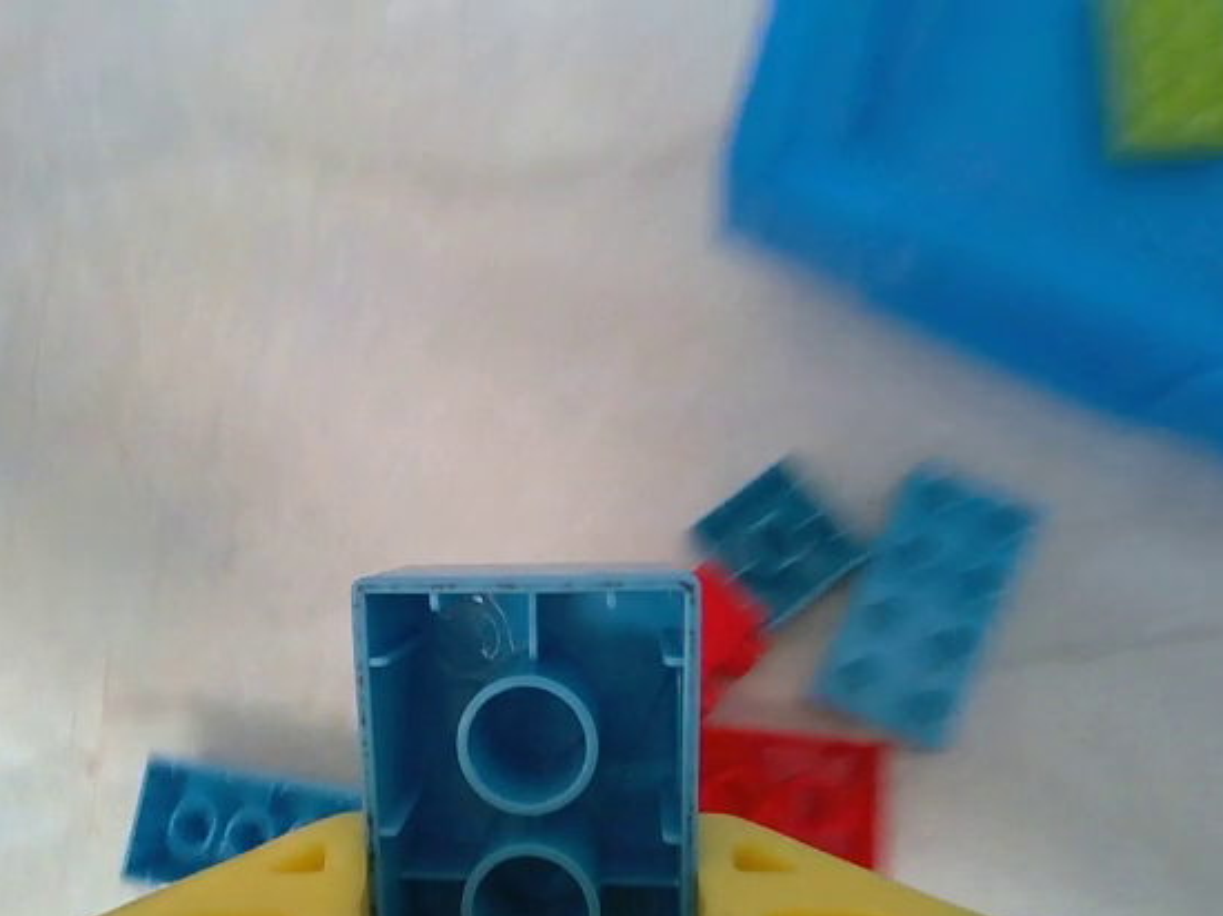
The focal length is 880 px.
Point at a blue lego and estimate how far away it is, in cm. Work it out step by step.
Location: (525, 699)
Opposite edges: (370, 817), (694, 817)
Size in pixels = 694 - 370 = 324 px
True size: about 2.9 cm
Distance from the camera = focal length * true size / size in pixels = 880 * 2.9 / 324 = 7.9 cm
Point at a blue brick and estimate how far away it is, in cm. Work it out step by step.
Location: (774, 534)
Opposite edges: (738, 493), (823, 593)
Size in pixels = sqrt((823 - 738)^2 + (593 - 493)^2) = 131 px
True size: about 3.2 cm
Distance from the camera = focal length * true size / size in pixels = 880 * 3.2 / 131 = 21.5 cm
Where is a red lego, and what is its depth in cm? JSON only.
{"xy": [808, 788], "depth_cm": 19.9}
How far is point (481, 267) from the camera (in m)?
0.277
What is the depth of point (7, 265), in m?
0.317
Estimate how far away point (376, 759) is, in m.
0.080
